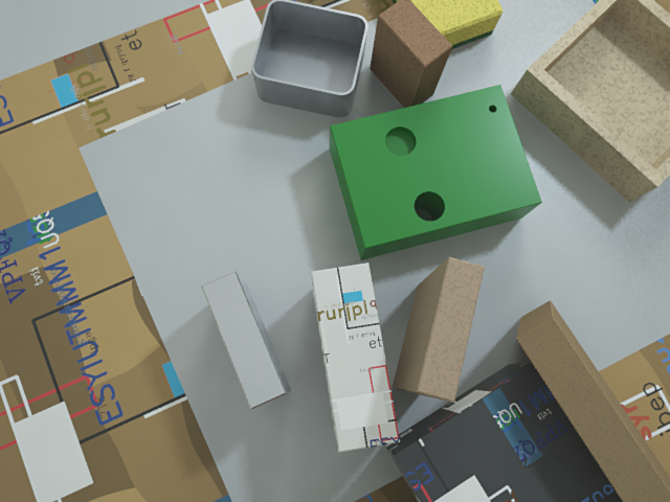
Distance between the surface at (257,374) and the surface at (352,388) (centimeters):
5.7
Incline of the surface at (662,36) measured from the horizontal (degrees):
90
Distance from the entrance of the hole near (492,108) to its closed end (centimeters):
0.8
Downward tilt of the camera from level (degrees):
78
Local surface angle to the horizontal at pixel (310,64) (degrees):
0
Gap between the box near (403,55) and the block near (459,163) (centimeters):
1.1
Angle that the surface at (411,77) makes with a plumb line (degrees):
0
